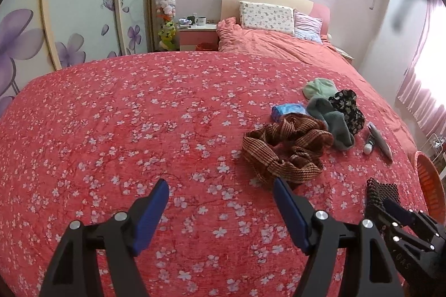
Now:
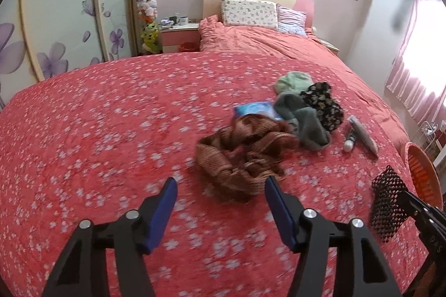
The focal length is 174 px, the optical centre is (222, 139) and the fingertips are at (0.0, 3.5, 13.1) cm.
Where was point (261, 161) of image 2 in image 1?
[306, 155]
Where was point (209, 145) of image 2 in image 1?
[257, 138]
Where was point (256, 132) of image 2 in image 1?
[299, 129]
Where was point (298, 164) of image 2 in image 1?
[328, 161]
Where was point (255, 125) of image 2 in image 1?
[297, 123]
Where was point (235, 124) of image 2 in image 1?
[280, 121]
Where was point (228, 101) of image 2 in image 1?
[264, 101]
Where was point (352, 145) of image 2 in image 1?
[371, 148]
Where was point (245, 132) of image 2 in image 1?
[291, 129]
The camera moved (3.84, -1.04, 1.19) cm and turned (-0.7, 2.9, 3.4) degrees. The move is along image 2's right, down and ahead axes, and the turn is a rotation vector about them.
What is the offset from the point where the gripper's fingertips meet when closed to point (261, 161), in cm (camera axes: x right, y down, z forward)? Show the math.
In image 1: (306, 155)
Lens distortion: too large to triangulate
Depth by eye ≈ 14.0 cm
Right of the camera = (x - centre x) · depth / focal length = (261 - 222) · 14.0 / 174 = 3.1 cm
Down from the camera = (y - centre y) · depth / focal length = (161 - 139) · 14.0 / 174 = 1.8 cm
From the fingertips = (right, down, depth) - fingertips = (3.1, 1.8, 14.0) - (0.0, 3.5, 13.1) = (3.1, -1.7, 0.9) cm
Between the fingers? maybe
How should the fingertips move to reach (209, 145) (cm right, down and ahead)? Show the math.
In image 1: (257, 138)
Lens distortion: small
Corrected for the turn = (257, 138) rotated by (0.7, -2.9, -3.4) degrees = (248, 134)
Shift in x = 248 - 209 = 39 px
Pixels from centre = 248 - 222 = 26 px
Depth = (focal length · move right - pixels from centre · move ahead) / shift = (174 · 3.84 - 26 · 1.19) / 39 = (668.16 - 30.94) / 39 = 637.22 / 39 = 16.3 cm
Right of the camera = (x - centre x) · depth / focal length = (209 - 222) · 16.3 / 174 = -1.2 cm
Down from the camera = (y - centre y) · depth / focal length = (145 - 139) · 16.3 / 174 = 0.6 cm
From the fingertips = (right, down, depth) - fingertips = (-1.2, 0.6, 16.3) - (0.0, 3.5, 13.1) = (-1.2, -2.9, 3.2) cm
Between the fingers? no
